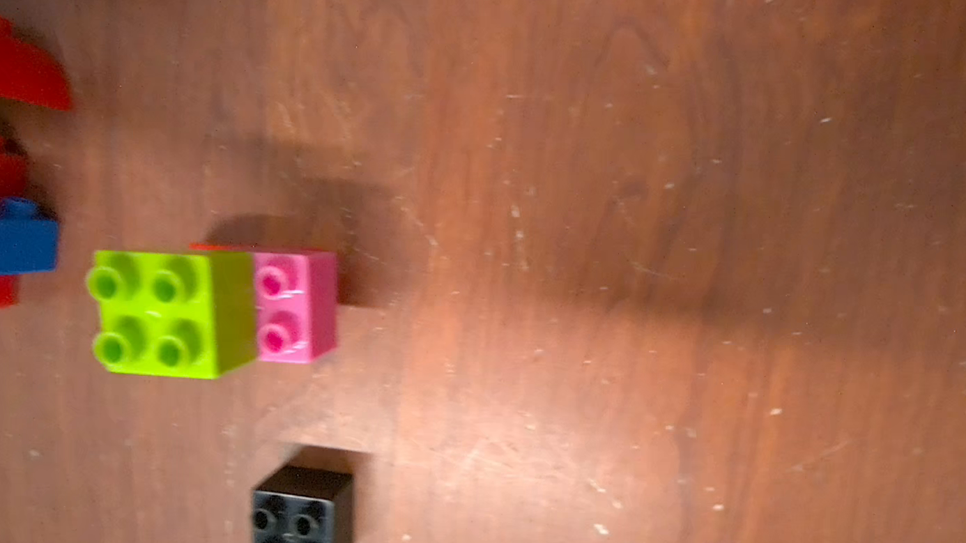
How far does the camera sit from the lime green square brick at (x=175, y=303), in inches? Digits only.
4.9
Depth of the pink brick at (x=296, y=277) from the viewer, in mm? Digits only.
143
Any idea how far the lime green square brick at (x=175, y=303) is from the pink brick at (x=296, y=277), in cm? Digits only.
3.0
